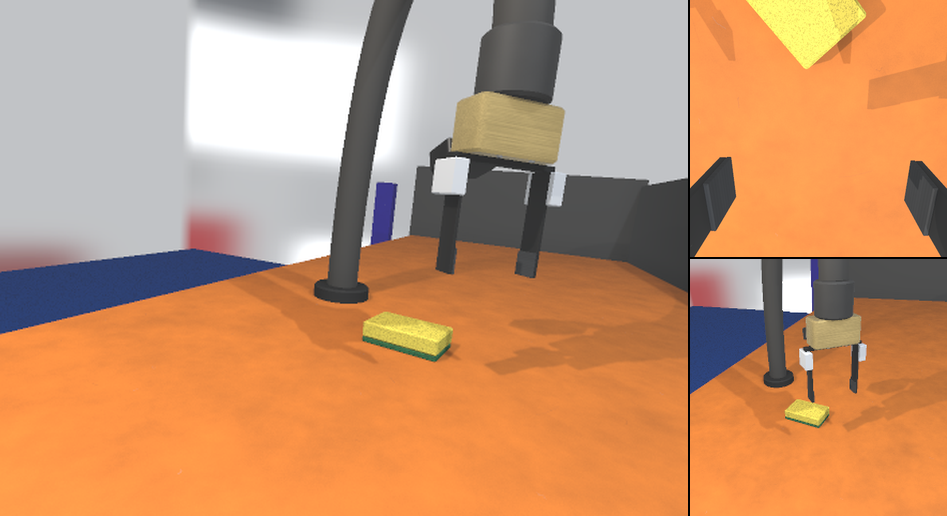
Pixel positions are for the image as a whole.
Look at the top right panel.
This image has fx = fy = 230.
nearer the camera? the spot at (911,56) or the spot at (784,226)
A. the spot at (784,226) B. the spot at (911,56)
Answer:
B
camera to the spot at (900,137) distance pls
A. 21.4 cm B. 10.1 cm C. 4.7 cm D. 2.2 cm
Answer:
A
Any idea how far the spot at (831,88) is from the spot at (798,53)?
A. 21.2 cm B. 9.9 cm C. 4.6 cm
Answer:
C
How much distance separates the camera from the spot at (741,168)?
A. 23.2 cm B. 47.4 cm
Answer:
A
